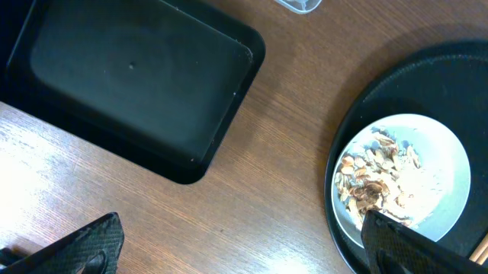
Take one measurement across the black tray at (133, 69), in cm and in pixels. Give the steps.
Actual size ≈ 25.6 cm
Edges: (28, 17), (235, 113)
Size in the image = sqrt((235 - 28)^2 + (113 - 17)^2) = 228 px
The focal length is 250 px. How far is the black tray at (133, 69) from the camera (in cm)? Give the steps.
Depth = focal length * actual size / size in the image = 250 * 25.6 / 228 = 28.1 cm
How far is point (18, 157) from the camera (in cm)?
29.6
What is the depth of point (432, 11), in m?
0.315
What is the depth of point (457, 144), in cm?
31.3
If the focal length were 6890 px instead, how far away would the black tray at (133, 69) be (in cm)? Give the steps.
Depth = focal length * actual size / size in the image = 6890 * 25.6 / 228 = 773.6 cm
